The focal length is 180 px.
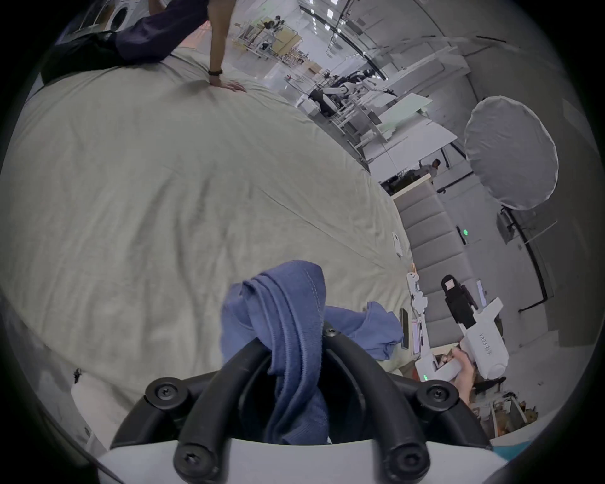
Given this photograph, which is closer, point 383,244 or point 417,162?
point 383,244

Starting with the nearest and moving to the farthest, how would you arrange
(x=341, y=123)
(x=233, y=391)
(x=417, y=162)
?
(x=233, y=391), (x=417, y=162), (x=341, y=123)

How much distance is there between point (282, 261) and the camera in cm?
32.2

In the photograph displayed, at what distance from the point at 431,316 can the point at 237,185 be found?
3.548 ft

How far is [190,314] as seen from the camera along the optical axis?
0.181 meters

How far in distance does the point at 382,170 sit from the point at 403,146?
0.710m

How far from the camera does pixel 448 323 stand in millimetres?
676

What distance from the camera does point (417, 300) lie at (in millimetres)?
746

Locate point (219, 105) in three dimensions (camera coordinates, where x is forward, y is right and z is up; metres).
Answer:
(0.384, -0.241, 0.400)

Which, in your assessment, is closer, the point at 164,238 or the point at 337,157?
the point at 164,238

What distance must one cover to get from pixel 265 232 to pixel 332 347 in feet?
0.881

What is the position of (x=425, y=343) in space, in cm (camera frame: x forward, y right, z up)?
(67.9, 62.5, -51.4)

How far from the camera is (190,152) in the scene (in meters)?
0.268

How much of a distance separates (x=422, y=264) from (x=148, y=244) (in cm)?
121.2

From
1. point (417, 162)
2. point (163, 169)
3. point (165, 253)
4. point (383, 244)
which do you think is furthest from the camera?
point (417, 162)

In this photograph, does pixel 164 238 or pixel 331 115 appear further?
pixel 331 115

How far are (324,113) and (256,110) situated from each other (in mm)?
3565

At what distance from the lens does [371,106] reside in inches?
158.59

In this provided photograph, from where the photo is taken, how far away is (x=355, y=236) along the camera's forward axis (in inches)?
22.55

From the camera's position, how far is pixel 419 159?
226.6 centimetres

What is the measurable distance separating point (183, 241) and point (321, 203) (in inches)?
15.16

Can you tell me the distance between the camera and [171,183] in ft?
0.736

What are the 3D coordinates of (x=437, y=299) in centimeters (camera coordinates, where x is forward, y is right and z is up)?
(78.4, 74.8, -31.4)
